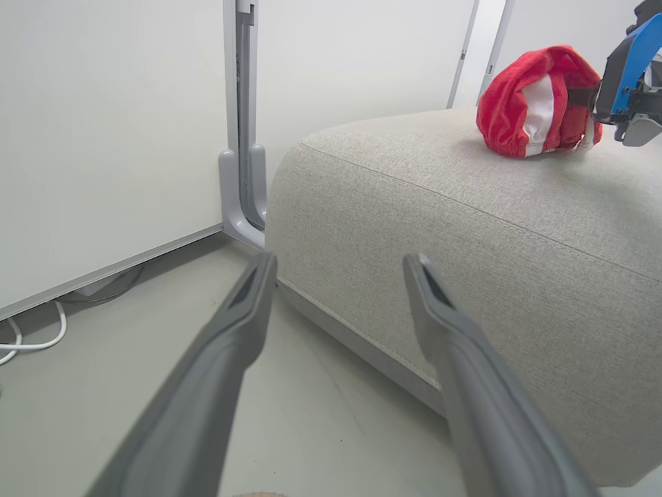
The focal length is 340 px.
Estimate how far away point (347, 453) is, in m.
0.438
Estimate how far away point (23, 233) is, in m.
0.452
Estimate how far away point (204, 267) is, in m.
0.727
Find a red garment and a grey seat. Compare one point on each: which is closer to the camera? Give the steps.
Red garment: at (531, 125), depth ≈ 37.8 cm
Grey seat: at (567, 239), depth ≈ 29.8 cm
Comparison: 29.8 < 37.8
Closer to the camera: grey seat
